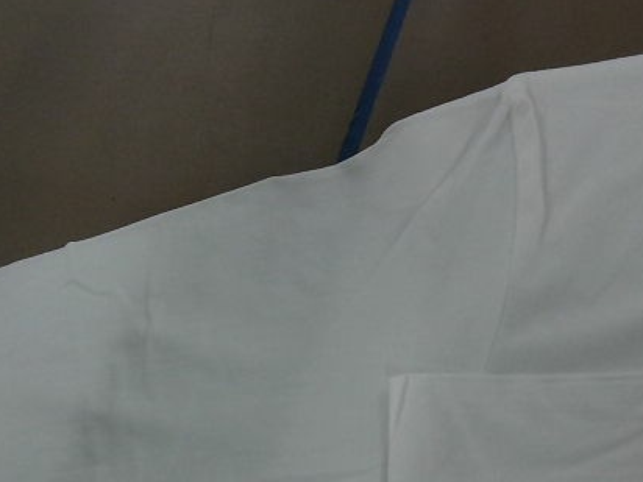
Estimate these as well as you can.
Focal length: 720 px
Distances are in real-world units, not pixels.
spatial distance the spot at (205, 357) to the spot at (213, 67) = 0.19 m
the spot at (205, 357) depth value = 0.38 m
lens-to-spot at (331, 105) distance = 0.41 m
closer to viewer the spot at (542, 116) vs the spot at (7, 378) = the spot at (542, 116)
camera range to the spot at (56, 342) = 0.42 m
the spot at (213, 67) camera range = 0.45 m
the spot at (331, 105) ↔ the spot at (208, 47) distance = 0.10 m
